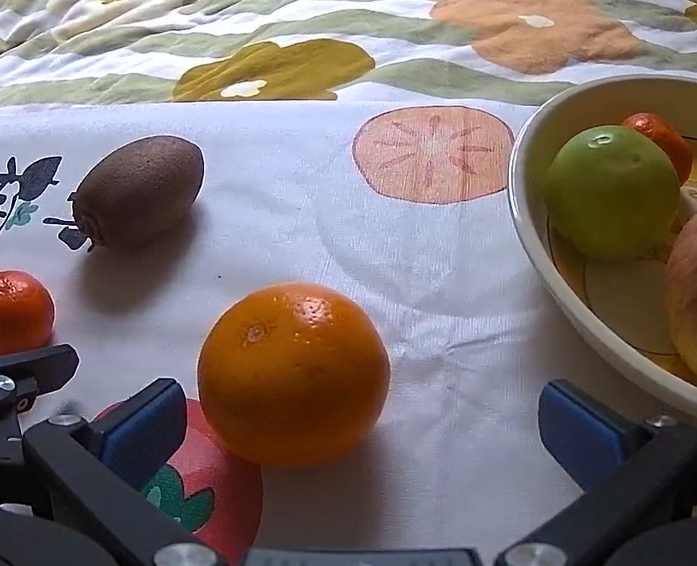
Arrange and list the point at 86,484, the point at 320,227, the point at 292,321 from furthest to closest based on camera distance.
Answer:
the point at 320,227
the point at 292,321
the point at 86,484

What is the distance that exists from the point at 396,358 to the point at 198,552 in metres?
0.152

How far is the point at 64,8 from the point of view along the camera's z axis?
898 millimetres

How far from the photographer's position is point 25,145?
1.063 feet

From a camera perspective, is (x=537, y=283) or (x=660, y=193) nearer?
(x=660, y=193)

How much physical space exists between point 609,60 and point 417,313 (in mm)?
624

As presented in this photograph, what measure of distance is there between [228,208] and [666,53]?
0.693m

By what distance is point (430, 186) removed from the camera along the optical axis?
268 mm

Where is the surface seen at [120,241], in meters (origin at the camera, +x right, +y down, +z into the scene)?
(-0.097, -0.017, 0.241)

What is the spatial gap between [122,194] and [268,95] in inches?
17.56

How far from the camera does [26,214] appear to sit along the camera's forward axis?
0.920ft

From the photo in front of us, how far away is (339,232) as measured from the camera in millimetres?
252

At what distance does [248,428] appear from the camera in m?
0.164

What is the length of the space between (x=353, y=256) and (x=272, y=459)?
0.101 m

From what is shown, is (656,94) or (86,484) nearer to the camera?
(86,484)

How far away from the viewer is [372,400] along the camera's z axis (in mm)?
168

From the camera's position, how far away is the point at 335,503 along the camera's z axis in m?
0.176

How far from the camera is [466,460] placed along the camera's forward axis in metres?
0.182

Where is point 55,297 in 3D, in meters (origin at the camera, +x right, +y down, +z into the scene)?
(-0.129, 0.008, 0.241)

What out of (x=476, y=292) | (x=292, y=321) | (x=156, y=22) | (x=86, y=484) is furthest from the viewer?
(x=156, y=22)

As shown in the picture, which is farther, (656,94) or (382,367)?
(656,94)

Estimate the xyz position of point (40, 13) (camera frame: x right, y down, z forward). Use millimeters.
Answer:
(-560, -476, 893)

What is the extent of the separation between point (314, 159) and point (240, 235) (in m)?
0.059
